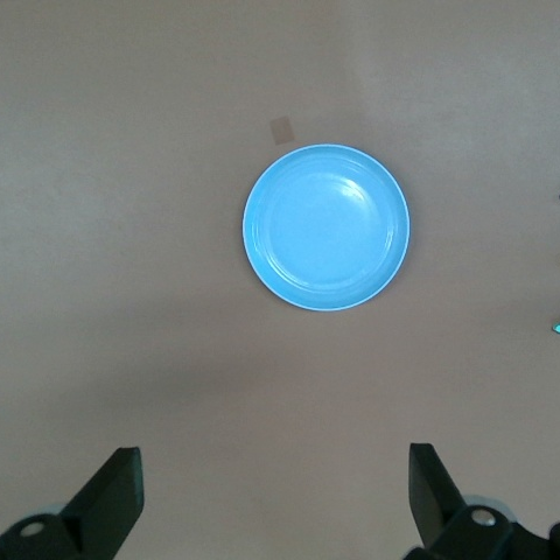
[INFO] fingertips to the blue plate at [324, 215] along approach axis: 39.8 cm
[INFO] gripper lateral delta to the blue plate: 3.1 cm to the right
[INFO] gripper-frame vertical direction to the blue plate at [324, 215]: up
